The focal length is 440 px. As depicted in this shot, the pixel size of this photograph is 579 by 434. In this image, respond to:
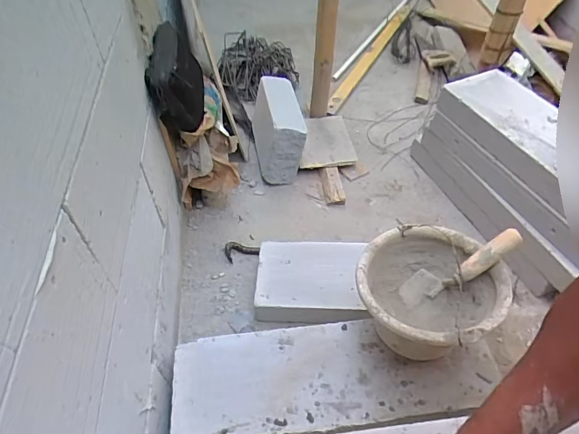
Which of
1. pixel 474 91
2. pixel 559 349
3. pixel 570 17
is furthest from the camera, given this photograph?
pixel 570 17

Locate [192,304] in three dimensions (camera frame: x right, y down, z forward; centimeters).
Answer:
(-25.4, 23.0, 115.2)

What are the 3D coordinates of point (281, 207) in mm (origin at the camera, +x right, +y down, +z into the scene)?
(-27, -30, 1385)

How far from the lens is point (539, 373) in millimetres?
386

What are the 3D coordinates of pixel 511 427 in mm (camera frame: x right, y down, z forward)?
(195, 185, 386)

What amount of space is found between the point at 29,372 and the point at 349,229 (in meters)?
1.025

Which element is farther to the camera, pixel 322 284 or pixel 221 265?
pixel 221 265

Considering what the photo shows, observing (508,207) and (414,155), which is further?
(414,155)

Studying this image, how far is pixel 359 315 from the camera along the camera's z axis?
1.052 m

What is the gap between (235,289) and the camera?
1184mm

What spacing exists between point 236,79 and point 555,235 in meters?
1.472

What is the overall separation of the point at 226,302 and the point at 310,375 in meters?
0.389

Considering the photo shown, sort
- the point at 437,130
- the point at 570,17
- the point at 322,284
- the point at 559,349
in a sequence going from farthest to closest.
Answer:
the point at 570,17, the point at 437,130, the point at 322,284, the point at 559,349

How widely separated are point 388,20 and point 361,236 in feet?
4.795

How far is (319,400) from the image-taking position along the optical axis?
2.630 ft

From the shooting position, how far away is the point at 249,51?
2074 millimetres

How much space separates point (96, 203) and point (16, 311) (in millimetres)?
242

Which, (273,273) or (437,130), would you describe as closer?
(273,273)

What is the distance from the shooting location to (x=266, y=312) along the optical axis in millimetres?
1084

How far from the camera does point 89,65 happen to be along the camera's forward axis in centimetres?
69.3

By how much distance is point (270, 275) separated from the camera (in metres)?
1.111

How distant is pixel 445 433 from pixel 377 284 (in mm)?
288

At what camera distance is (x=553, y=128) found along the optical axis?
1119mm
